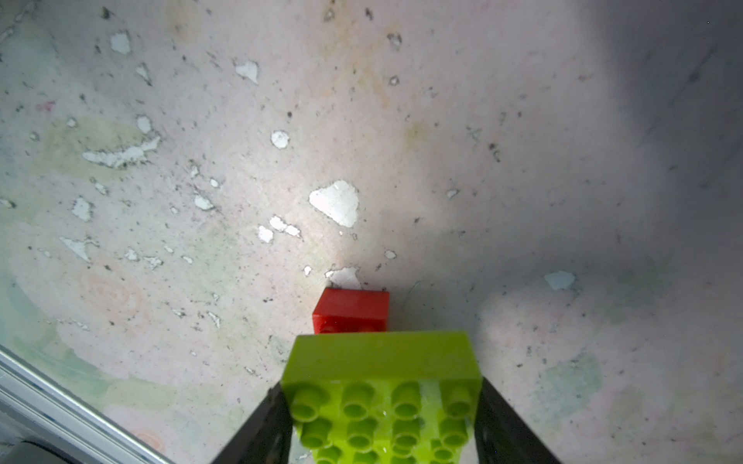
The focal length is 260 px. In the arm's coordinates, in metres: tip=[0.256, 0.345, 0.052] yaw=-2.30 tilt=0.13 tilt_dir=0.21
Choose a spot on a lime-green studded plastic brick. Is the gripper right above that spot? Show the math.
Lime-green studded plastic brick: pixel (383, 392)
Where the gripper would land: (376, 388)
Gap right in the image ≈ 0.003 m
Gap up in the image ≈ 0.010 m
Image right, in the arm's axes = (cos(yaw), sin(yaw)) = (cos(-2.30), sin(-2.30)) = (-0.666, -0.746)
Image up, in the arm's axes = (-sin(yaw), cos(yaw)) = (0.746, -0.666)
Move = gap right · image right + gap up · image up = 0.003 · (-0.666, -0.746) + 0.010 · (0.746, -0.666) = (0.005, -0.009) m
Goal = tip + move = (0.256, 0.345) + (0.005, -0.009) = (0.261, 0.336) m
Length of the move = √(0.005² + (-0.009)²) = 0.010 m
Lined up (within 0.02 m)? 0.010 < 0.02, so yes
